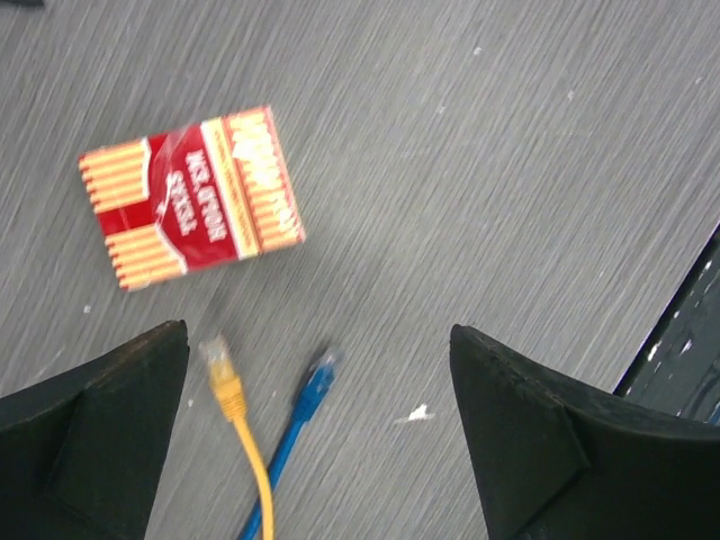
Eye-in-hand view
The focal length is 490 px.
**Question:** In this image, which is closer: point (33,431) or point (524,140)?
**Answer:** point (33,431)

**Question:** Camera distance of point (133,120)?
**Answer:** approx. 230 millimetres

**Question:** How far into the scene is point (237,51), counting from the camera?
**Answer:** approx. 234 millimetres

